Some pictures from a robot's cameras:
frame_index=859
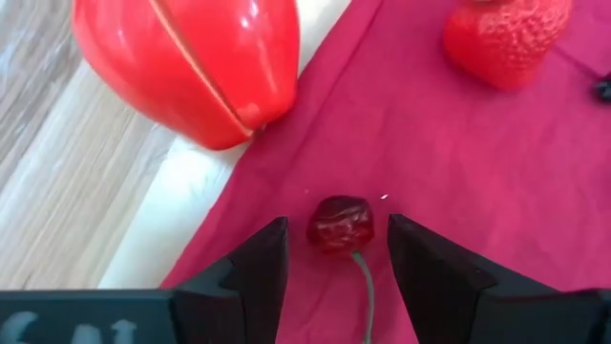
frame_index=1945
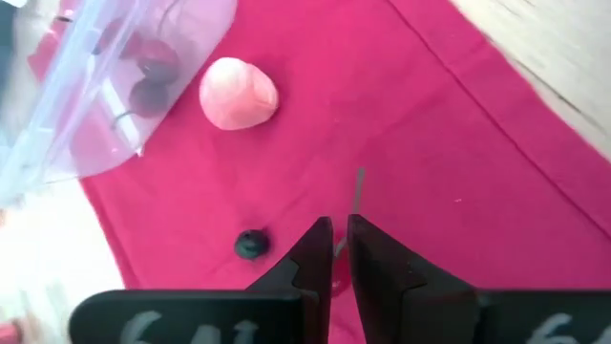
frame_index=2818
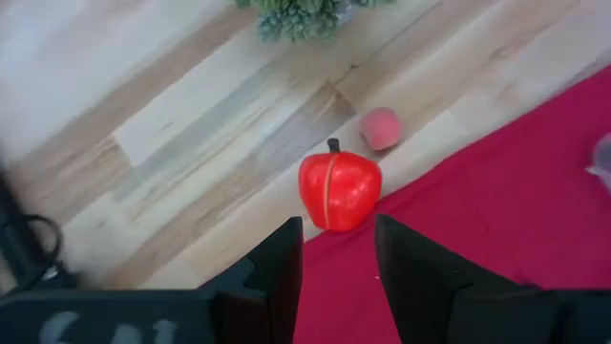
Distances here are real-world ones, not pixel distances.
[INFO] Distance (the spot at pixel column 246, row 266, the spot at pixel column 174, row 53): 0.283m.
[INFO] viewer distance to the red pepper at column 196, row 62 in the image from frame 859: 0.073m.
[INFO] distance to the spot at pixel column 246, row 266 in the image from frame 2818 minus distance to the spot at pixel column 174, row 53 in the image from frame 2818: -0.221m.
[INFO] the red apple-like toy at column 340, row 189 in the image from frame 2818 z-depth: 0.207m.
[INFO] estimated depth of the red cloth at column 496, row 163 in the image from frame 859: 0.126m.
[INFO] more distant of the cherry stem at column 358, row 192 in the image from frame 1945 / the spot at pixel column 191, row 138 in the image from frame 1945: The spot at pixel column 191, row 138 in the image from frame 1945.
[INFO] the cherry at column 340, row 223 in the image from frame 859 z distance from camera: 0.108m.
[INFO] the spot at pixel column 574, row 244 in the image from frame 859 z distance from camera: 0.126m.
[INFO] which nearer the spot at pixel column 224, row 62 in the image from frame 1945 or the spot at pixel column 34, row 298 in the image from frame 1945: The spot at pixel column 224, row 62 in the image from frame 1945.
